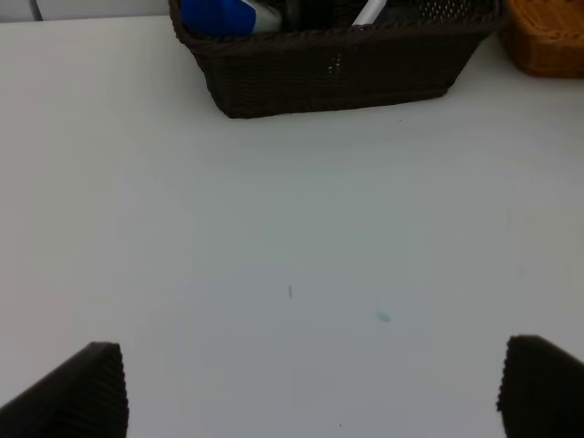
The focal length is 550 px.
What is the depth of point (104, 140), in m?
0.508
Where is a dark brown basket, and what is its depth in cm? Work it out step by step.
Position in the image: (338, 64)
Endpoints: (195, 59), (469, 59)
Apparent size = 469 - 195 = 274 px
Real size ≈ 25.2 cm
Distance from the camera = focal length × real size / apparent size = 550 × 25.2 / 274 = 50.6 cm
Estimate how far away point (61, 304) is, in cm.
40.7
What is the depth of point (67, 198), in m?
0.467
